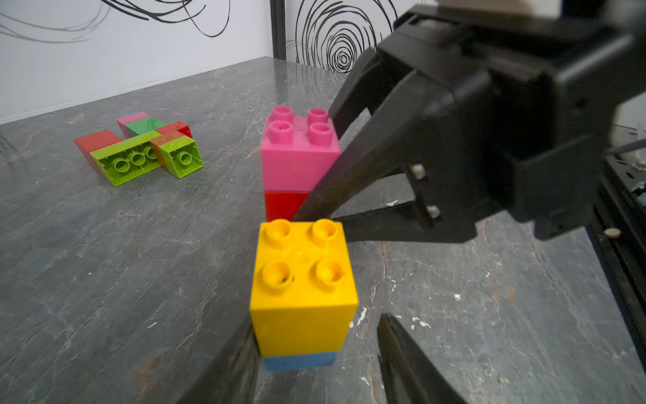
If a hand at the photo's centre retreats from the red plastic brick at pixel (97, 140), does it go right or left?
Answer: right
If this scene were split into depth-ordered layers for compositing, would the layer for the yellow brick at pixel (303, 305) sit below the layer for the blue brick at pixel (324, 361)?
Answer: no
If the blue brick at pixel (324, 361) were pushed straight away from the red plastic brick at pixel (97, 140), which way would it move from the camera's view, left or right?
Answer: right
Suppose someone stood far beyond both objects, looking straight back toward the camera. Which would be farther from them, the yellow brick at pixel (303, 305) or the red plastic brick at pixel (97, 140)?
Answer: the yellow brick
